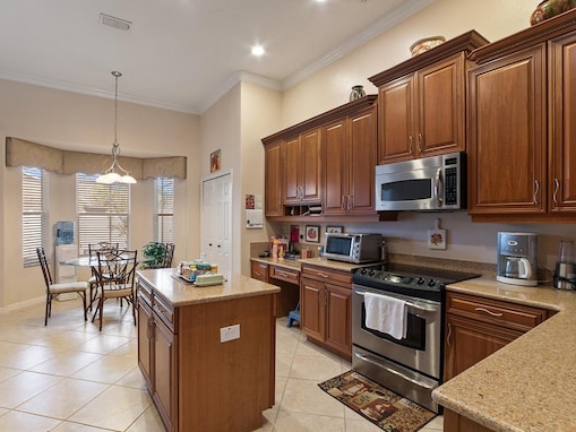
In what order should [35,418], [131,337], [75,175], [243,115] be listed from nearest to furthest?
[35,418], [131,337], [243,115], [75,175]

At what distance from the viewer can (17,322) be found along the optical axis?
382cm

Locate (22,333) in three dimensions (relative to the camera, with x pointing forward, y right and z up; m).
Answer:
(3.50, -3.14, -1.38)

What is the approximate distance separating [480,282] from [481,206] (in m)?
0.55

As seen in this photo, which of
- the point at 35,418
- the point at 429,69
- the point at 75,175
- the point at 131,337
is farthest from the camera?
the point at 75,175

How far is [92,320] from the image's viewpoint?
13.0ft

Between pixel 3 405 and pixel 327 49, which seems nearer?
pixel 3 405

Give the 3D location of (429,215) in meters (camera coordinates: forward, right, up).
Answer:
(3.02, 1.29, 0.00)

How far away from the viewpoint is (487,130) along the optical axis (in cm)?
233

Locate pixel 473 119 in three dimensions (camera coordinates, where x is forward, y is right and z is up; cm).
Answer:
(241, 133, 70)

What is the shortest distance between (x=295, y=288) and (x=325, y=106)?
8.00ft

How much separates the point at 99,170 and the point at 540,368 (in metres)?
6.11

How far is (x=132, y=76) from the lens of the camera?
4416mm

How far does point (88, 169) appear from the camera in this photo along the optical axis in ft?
17.4

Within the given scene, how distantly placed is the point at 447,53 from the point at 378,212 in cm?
136

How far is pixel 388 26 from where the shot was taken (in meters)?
3.39

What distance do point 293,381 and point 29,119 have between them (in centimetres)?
493

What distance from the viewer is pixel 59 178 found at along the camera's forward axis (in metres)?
5.13

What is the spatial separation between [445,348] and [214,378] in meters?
1.59

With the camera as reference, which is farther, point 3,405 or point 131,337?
point 131,337

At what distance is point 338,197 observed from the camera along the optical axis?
351 centimetres

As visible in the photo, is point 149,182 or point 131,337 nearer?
point 131,337

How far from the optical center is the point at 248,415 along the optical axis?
77.7 inches
